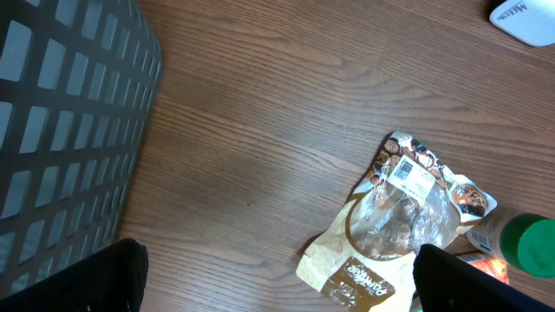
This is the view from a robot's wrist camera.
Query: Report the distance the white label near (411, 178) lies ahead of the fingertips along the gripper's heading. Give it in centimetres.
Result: 22.8cm.
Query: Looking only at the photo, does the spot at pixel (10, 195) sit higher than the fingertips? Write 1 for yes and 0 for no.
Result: 1.
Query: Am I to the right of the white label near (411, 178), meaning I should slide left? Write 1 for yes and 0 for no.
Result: 0
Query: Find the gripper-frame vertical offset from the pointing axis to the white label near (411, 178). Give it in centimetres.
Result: 10.4cm down.
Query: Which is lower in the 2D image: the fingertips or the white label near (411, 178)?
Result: The fingertips.
